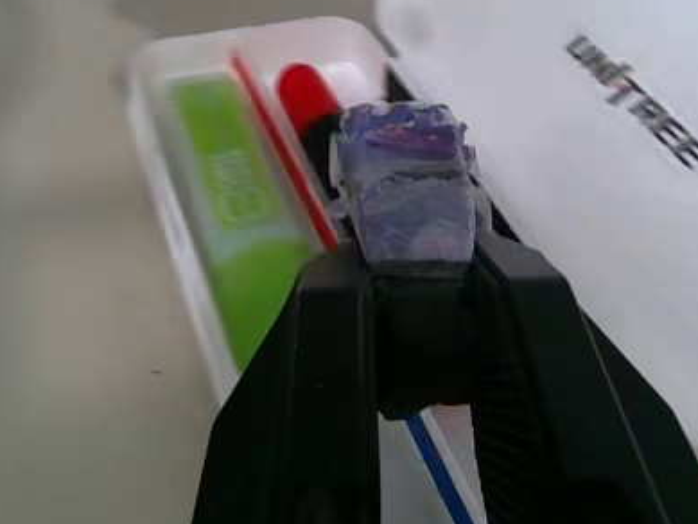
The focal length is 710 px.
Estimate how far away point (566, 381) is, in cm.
6.5
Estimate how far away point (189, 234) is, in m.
0.184
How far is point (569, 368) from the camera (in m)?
0.066
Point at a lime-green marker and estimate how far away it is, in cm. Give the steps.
Pixel: (252, 241)
Opposite edges: (194, 231), (286, 201)
Apparent size = √((286 - 194)² + (231 - 201)²) = 97 px
Physical size ≈ 2.5 cm
Depth = focal length × physical size / apparent size = 710 × 2.5 / 97 = 18.3 cm
